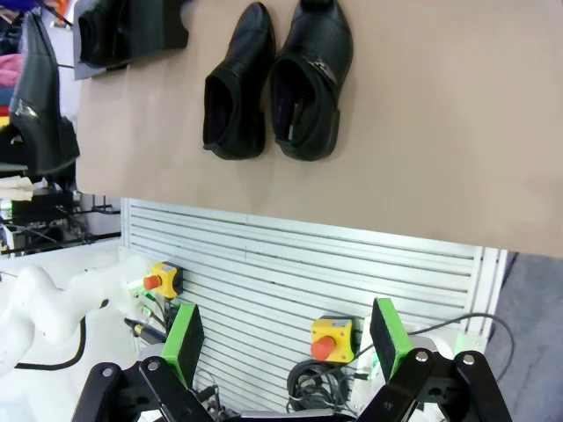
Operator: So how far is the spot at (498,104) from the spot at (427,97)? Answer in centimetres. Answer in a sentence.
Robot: That's roughly 9.8 cm.
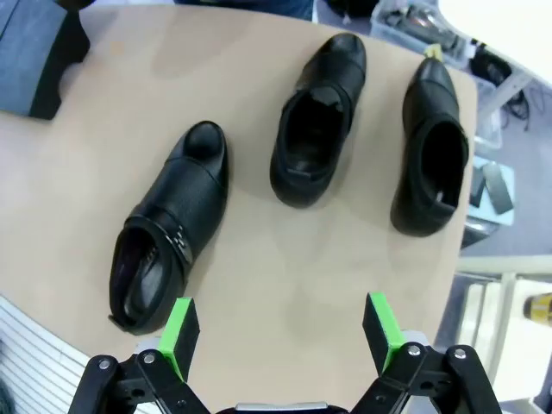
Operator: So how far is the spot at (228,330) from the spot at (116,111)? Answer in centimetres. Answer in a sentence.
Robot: That's roughly 36.3 cm.
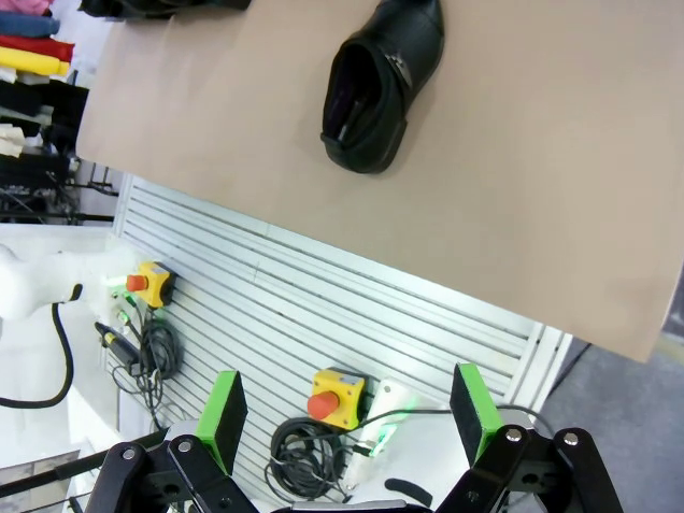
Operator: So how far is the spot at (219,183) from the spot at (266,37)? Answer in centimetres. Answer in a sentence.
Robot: That's roughly 23.9 cm.
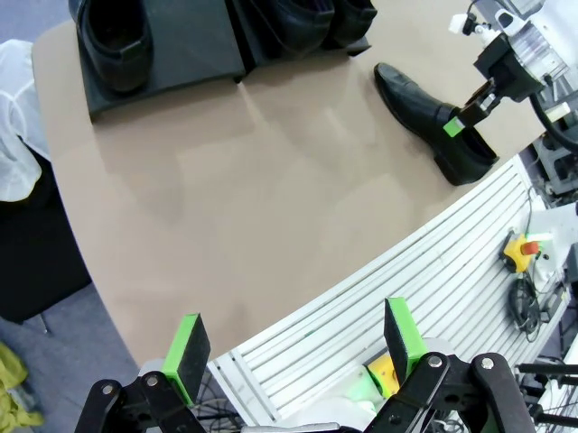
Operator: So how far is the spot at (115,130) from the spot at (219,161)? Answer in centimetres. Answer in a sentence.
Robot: That's roughly 15.7 cm.
